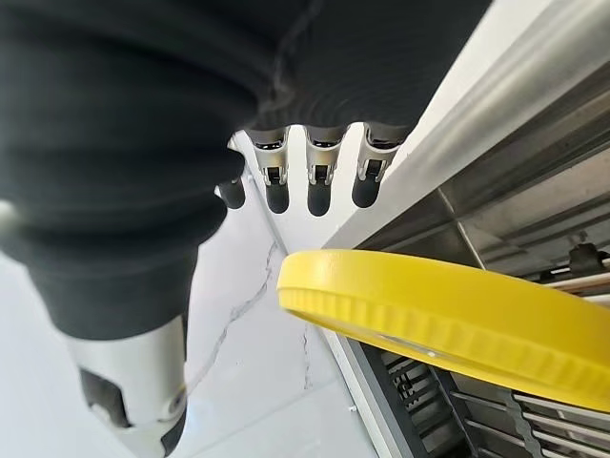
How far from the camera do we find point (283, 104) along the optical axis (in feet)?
0.243

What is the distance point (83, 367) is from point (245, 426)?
43.4 cm

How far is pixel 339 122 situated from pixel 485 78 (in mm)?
62

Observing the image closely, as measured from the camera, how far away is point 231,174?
6.4 cm

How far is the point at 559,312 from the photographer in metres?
0.112

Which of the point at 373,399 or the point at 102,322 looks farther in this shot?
the point at 373,399

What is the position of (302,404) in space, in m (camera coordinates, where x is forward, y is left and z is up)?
(0.450, -0.017, -0.237)

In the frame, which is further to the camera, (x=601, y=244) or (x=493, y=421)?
(x=493, y=421)

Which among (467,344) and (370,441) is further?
(370,441)

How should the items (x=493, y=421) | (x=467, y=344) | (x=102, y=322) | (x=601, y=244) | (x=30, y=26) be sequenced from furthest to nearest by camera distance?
(x=493, y=421) > (x=601, y=244) > (x=467, y=344) > (x=102, y=322) > (x=30, y=26)

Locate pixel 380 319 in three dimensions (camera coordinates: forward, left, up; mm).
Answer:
(130, -39, -32)

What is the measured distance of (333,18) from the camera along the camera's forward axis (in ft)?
0.176

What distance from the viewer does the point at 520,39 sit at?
8.9cm

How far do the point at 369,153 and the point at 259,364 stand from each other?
0.397 meters

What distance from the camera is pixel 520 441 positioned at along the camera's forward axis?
0.891 ft

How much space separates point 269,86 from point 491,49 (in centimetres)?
8.6

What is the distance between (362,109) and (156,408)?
0.315ft

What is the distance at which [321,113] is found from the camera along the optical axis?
82 mm

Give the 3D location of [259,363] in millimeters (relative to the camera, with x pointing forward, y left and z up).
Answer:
(452, 47, -177)

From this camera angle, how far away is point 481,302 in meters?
0.119

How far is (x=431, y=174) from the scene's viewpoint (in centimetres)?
15.0

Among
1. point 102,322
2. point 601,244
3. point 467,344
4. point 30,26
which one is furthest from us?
point 601,244

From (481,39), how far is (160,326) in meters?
0.133
